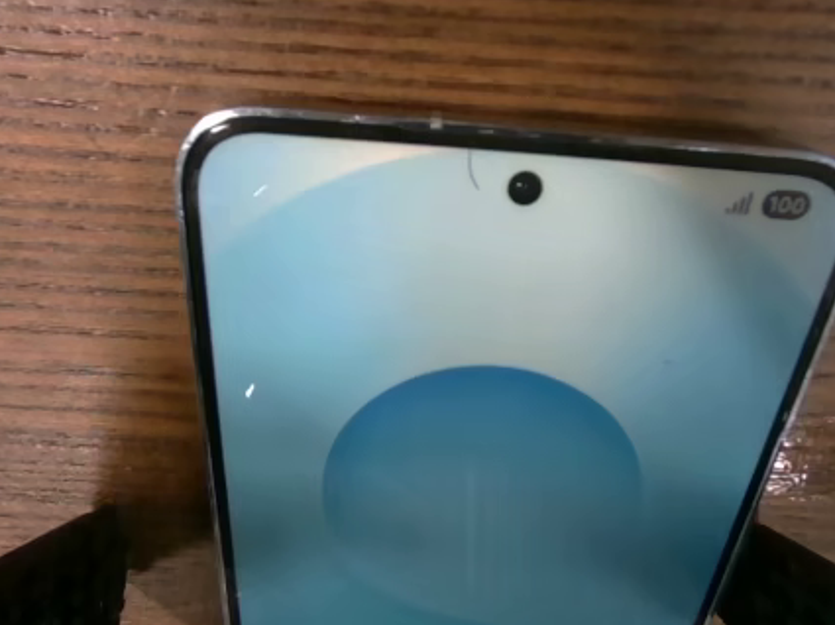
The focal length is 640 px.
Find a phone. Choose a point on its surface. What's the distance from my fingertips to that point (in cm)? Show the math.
Where the fingertips would meet: at (424, 551), depth: about 9.5 cm
Phone: at (511, 311), depth: about 6.9 cm
Ahead = object depth - fingertip depth = 6.9 - 9.5 = -2.6 cm
Right of the fingertips: about 1.0 cm
Down from the fingertips: about -3.5 cm
Distance = sqrt(ahead^2 + right^2 + down^2) = sqrt((-2.6)^2 + 1.0^2 + (-3.5)^2) = 4.5 cm
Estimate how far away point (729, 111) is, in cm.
6.9
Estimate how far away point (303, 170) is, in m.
0.06
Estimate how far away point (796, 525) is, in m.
0.10
